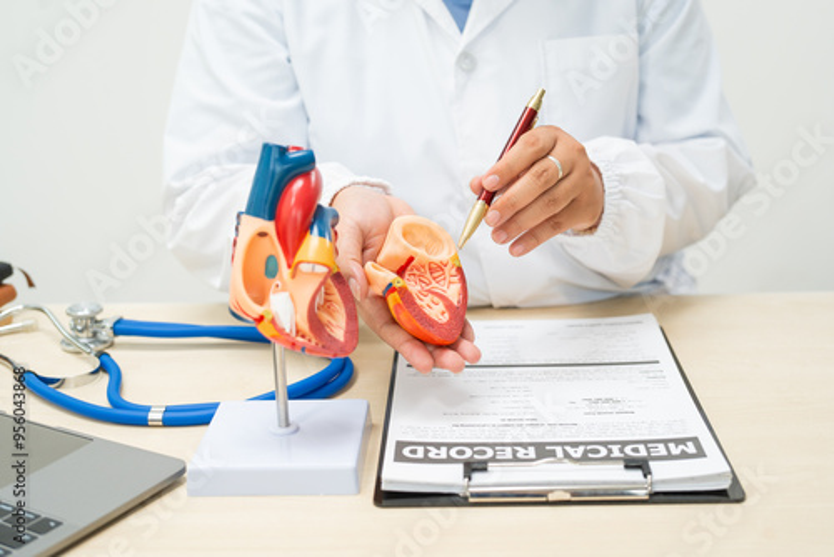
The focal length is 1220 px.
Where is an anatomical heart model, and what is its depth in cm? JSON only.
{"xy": [291, 259], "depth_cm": 74.2}
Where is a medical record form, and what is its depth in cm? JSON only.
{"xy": [552, 412], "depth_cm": 81.9}
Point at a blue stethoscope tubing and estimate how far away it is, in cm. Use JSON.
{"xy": [177, 412], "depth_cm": 83.9}
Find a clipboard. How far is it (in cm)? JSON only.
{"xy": [554, 489], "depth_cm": 73.7}
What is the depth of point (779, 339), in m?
0.97
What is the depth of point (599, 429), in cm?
79.4
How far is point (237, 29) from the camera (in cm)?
110.9
